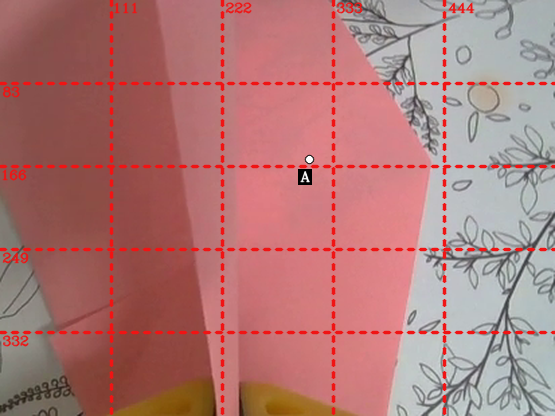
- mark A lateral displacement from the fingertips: 2 centimeters right
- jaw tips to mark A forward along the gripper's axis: 5 centimeters
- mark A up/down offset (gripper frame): 3 centimeters up
